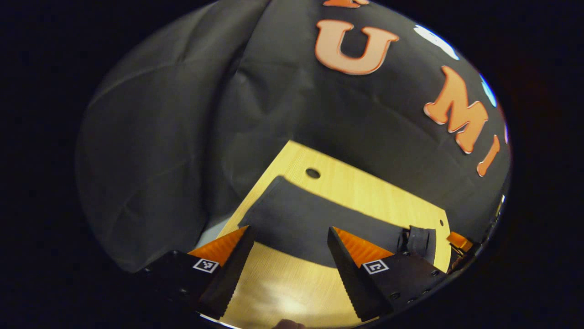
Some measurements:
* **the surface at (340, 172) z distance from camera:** 581 mm
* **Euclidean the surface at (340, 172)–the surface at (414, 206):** 468 mm
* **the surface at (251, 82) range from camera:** 511 mm
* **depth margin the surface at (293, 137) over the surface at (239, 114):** 122 mm
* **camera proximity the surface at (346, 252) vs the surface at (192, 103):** The surface at (346, 252)
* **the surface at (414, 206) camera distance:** 523 mm
